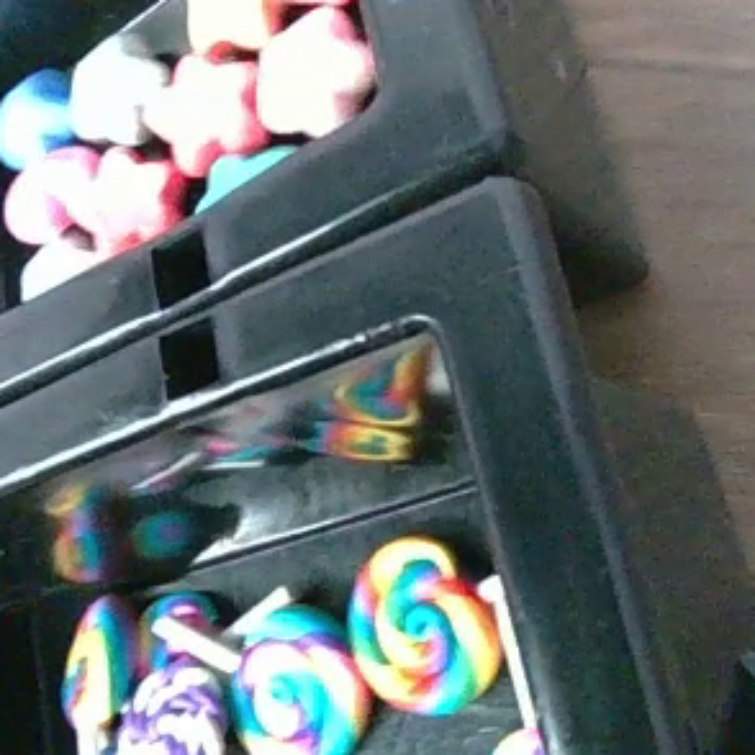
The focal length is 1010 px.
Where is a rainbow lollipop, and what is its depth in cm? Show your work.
Location: (425, 635)
Edges: (368, 561), (468, 701)
Size in pixels = sqrt((468 - 368)^2 + (701 - 561)^2) = 172 px
True size: about 2.4 cm
Depth = focal length * true size / size in pixels = 1010 * 2.4 / 172 = 14.1 cm
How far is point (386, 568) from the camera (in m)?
0.147
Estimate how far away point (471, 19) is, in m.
0.084
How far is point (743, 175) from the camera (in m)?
0.142
